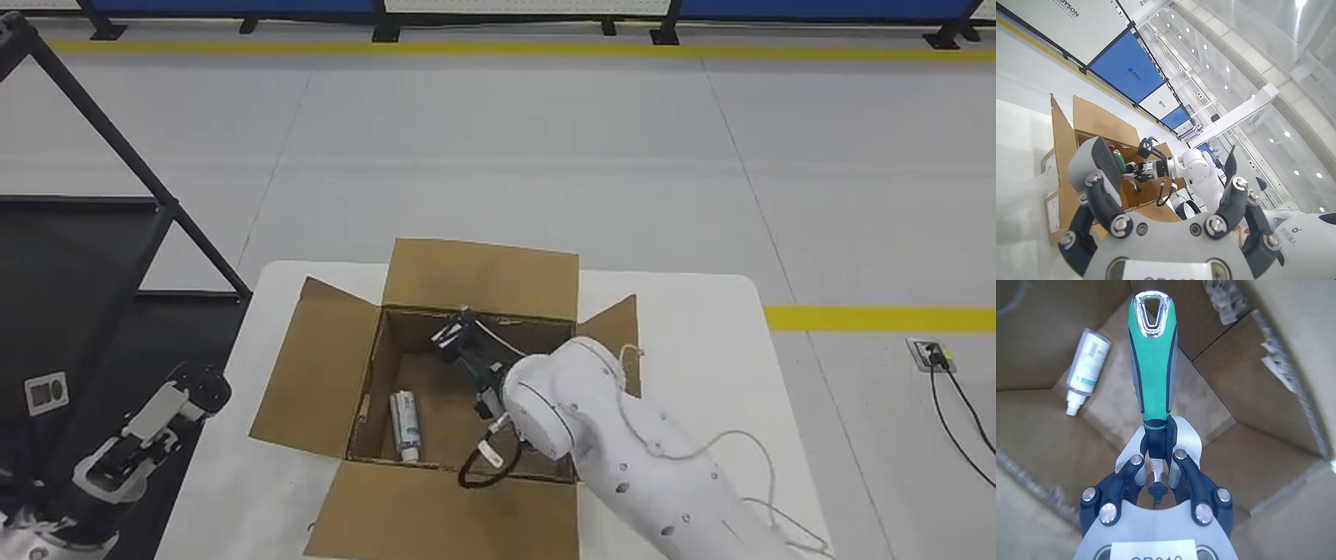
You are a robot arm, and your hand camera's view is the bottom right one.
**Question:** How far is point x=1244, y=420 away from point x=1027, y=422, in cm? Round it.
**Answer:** As the crow flies, point x=1244, y=420 to point x=1027, y=422 is 33 cm.

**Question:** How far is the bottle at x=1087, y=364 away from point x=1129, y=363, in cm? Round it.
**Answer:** As the crow flies, the bottle at x=1087, y=364 to point x=1129, y=363 is 7 cm.

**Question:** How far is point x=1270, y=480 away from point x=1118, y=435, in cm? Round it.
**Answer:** As the crow flies, point x=1270, y=480 to point x=1118, y=435 is 24 cm.

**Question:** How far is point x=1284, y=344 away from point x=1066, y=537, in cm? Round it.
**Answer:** As the crow flies, point x=1284, y=344 to point x=1066, y=537 is 25 cm.

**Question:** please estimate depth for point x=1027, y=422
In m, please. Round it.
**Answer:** Measured from the camera, point x=1027, y=422 is 0.18 m away.

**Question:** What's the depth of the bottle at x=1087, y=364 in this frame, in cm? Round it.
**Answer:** The camera sees the bottle at x=1087, y=364 at a depth of 20 cm.

